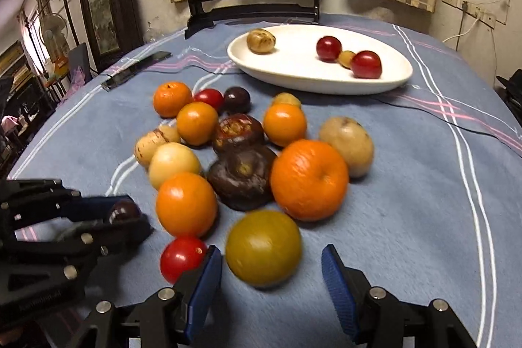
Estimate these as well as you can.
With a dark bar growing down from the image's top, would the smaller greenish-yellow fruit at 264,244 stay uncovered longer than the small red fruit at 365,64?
yes

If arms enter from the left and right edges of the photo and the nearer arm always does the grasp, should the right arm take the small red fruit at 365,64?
yes

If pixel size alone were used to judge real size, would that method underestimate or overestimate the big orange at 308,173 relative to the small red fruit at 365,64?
overestimate

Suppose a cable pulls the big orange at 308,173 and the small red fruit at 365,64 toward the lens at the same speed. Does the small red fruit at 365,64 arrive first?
no

